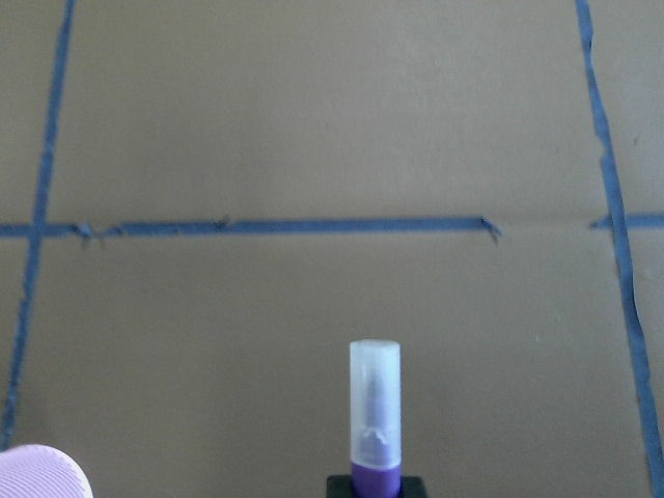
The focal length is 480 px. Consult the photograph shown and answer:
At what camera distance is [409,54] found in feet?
1.190

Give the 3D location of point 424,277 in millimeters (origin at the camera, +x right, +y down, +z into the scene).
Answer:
(61, 20, 319)

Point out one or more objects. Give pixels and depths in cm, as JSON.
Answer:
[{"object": "purple pen", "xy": [375, 414], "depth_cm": 13.5}]

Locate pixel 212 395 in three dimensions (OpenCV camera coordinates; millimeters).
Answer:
(-76, 94, 303)

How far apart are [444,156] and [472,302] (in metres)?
0.105

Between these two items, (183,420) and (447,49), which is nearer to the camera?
(183,420)

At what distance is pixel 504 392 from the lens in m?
0.298

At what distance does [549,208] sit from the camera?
0.328 m

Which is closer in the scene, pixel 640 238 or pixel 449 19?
pixel 640 238

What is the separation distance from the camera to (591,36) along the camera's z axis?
1.188ft

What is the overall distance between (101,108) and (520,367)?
1.139 feet

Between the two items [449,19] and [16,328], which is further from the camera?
[449,19]

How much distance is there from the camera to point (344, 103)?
354 mm

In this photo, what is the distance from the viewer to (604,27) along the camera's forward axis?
364 mm

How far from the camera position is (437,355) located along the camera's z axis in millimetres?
305

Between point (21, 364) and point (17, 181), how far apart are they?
13.1cm

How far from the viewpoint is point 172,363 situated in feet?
1.013

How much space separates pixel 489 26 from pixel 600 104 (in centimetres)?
10.1
